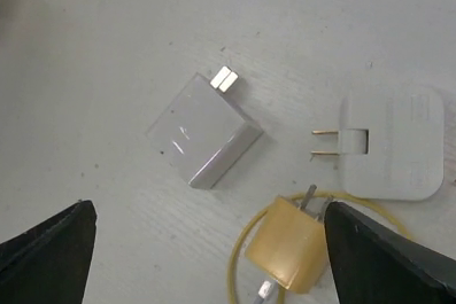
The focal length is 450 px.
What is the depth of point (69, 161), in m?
0.37
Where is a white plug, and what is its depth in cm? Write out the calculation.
Position in the image: (389, 154)
Opposite edges: (378, 93), (378, 199)
Size in pixels = 199 - 93 = 106 px
Real size ≈ 6.0 cm
Distance = focal length * real size / size in pixels = 450 * 6.0 / 106 = 25.5 cm
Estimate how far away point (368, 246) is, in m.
0.11
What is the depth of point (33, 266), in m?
0.10
